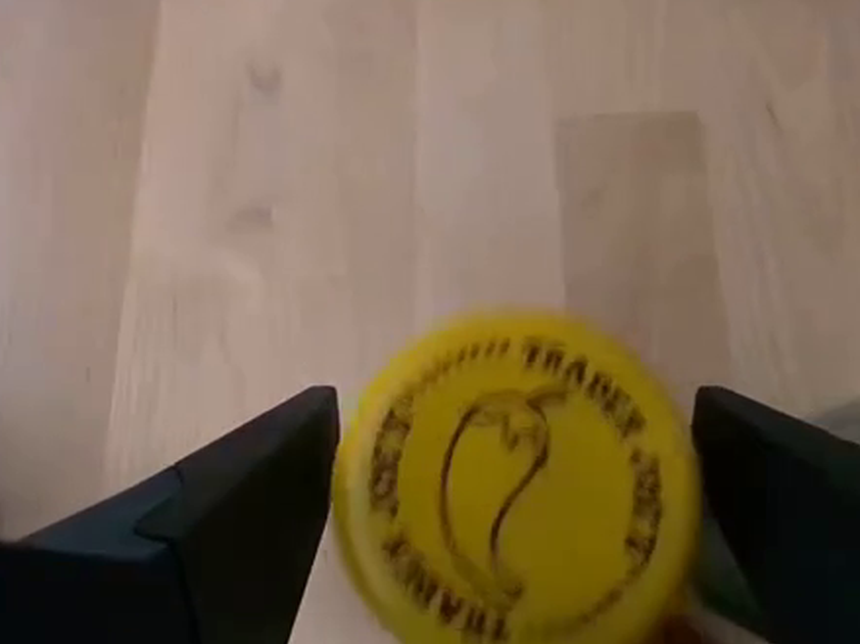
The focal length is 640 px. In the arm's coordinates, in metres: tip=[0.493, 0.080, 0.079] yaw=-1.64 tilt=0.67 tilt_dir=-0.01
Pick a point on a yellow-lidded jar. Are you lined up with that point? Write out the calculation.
Yellow-lidded jar: at (510, 482)
Going straight down, the gripper lands at: (516, 425)
Gap right in the picture ≈ -0.002 m
Gap up in the picture ≈ -0.011 m
Picture right, in the arm's axes = (cos(yaw), sin(yaw)) = (cos(-1.64), sin(-1.64)) = (-0.069, -0.998)
Picture up, in the arm's axes = (-sin(yaw), cos(yaw)) = (0.998, -0.069)
Move = gap right · picture right + gap up · picture up = -0.002 · (-0.069, -0.998) + (-0.011) · (0.998, -0.069) = (-0.011, 0.003) m
New position = tip + move = (0.493, 0.080) + (-0.011, 0.003) = (0.482, 0.083) m
Length of the move = √((-0.011)² + 0.003²) = 0.011 m
Lined up (within 0.02 m)? 0.011 < 0.02, so yes
